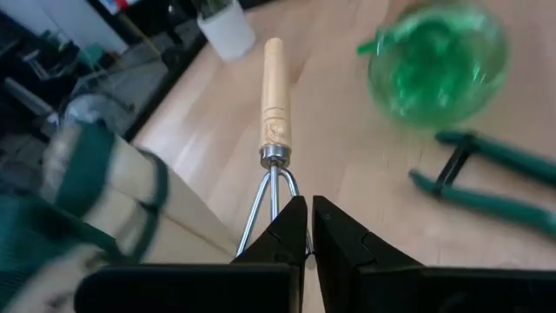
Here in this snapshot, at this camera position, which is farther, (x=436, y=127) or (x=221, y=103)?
(x=221, y=103)

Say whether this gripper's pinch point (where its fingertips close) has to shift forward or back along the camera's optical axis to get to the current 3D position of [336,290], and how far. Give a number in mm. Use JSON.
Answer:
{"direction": "back", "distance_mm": 38}

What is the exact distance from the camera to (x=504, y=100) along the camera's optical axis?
219mm

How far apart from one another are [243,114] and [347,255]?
0.325m

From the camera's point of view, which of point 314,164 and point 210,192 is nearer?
point 314,164

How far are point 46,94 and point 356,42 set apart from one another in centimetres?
411.2

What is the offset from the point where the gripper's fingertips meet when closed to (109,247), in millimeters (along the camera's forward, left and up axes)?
(7, 82, -18)

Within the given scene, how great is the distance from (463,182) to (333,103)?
153mm

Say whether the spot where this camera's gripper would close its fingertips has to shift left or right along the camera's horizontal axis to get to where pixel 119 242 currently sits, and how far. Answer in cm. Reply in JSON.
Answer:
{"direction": "left", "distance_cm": 8.8}

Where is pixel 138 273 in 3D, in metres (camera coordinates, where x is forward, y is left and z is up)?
(0.035, 0.018, -0.014)

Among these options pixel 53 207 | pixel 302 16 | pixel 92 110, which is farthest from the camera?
pixel 92 110

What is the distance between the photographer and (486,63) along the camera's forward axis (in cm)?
17.9

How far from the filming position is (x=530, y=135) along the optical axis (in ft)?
0.636

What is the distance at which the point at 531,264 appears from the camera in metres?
0.153

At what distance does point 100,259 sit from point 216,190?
18.8 cm

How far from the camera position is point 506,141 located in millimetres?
199

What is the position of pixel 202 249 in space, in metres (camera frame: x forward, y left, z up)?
(0.185, 0.051, -0.060)

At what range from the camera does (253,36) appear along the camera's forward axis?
1.612 feet

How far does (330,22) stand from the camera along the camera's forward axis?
16.69 inches

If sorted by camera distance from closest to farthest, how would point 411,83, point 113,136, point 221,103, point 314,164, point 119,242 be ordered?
point 119,242 → point 113,136 → point 411,83 → point 314,164 → point 221,103

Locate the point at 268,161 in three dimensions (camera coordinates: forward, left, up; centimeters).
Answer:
(11.4, 0.5, -0.1)

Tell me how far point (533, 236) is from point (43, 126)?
4104 millimetres

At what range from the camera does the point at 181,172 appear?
352 millimetres

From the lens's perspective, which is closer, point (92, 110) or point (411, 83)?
point (411, 83)

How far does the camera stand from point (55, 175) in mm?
129

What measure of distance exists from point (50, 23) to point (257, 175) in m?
5.293

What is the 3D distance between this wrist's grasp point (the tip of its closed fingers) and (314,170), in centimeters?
15.2
